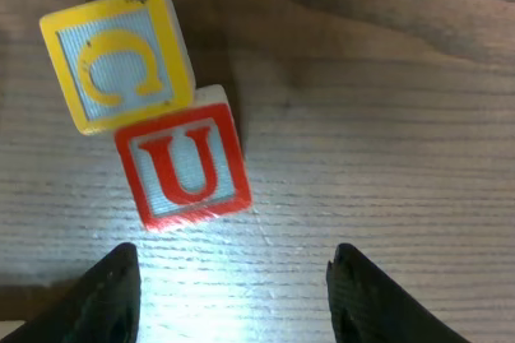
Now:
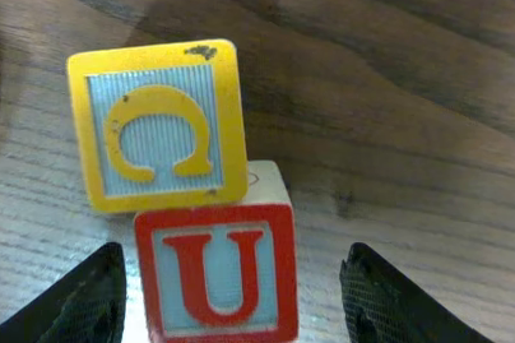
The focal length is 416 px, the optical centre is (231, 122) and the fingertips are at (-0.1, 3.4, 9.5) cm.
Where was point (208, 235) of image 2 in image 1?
[170, 136]
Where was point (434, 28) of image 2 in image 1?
out of view
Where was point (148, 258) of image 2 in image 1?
[129, 162]
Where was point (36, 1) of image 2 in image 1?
out of view
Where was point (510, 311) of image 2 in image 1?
[427, 172]
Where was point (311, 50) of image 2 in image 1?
out of view
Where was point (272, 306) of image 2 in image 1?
[228, 184]
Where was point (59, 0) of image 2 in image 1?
out of view
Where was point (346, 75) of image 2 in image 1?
[264, 6]
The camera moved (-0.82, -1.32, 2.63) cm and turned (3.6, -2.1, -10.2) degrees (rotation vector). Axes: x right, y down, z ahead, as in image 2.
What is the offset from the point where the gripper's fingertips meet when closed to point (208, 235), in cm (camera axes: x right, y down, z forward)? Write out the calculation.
Same point in image 1: (170, 136)
Lens distortion: small
Without the rotation = (170, 136) rotated by (-3.6, 2.1, 10.2) degrees = (181, 152)
Disparity in y = 152 - 235 = -83 px
Pixels from centre = 152 - 122 = 30 px
Depth = (focal length * move down - pixels from centre * move ahead) / disparity = (416 * (-1.32) - 30 * 2.63) / (-83) = (-549.12 - 78.9) / (-83) = -628.02 / (-83) = 7.6 cm
Right of the camera = (x - centre x) * depth / focal length = (208 - 231) * 7.6 / 416 = -0.4 cm
Down from the camera = (y - centre y) * depth / focal length = (235 - 122) * 7.6 / 416 = 2.1 cm
From the fingertips = (right, down, depth) - fingertips = (-0.4, 2.1, 7.6) - (-0.1, 3.4, 9.5) = (-0.3, -1.3, -1.9) cm
If I closed now, would that point be between the fingertips? no
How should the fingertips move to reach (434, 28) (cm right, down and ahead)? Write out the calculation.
Same point in image 1: out of view, so can't triangulate
Estimated depth ≈ 10.0 cm
Right of the camera = (x - centre x) * depth / focal length = (434 - 231) * 10.0 / 416 = 4.9 cm
Down from the camera = (y - centre y) * depth / focal length = (28 - 122) * 10.0 / 416 = -2.3 cm
From the fingertips = (right, down, depth) - fingertips = (4.9, -2.3, 10.0) - (-0.1, 3.4, 9.5) = (5.0, -5.7, 0.5) cm
If I closed now, would that point be between the fingertips? no
